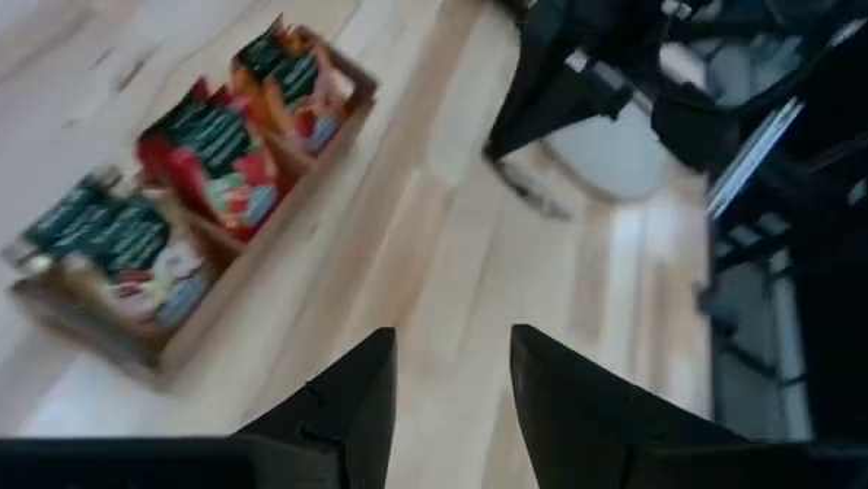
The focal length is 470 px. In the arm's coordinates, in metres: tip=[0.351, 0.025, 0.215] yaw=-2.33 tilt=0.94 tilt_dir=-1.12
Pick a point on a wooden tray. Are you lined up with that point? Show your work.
Wooden tray: pixel (50, 304)
Going straight down, the gripper lands at: (274, 460)
Offset right in the image ≈ -0.119 m
Offset up in the image ≈ 0.050 m
Image right, in the arm's axes = (cos(yaw), sin(yaw)) = (cos(-2.33), sin(-2.33)) = (-0.688, -0.725)
Image up, in the arm's axes = (-sin(yaw), cos(yaw)) = (0.725, -0.688)
Move = offset right × image right + offset up × image up = -0.119 × (-0.688, -0.725) + 0.050 × (0.725, -0.688) = (0.118, 0.052) m
Target = tip + move = (0.351, 0.025) + (0.118, 0.052) = (0.469, 0.077) m
Distance to move = √(0.118² + 0.052²) = 0.129 m
Lined up (within 0.02 m)? 0.129 ≥ 0.02, so no
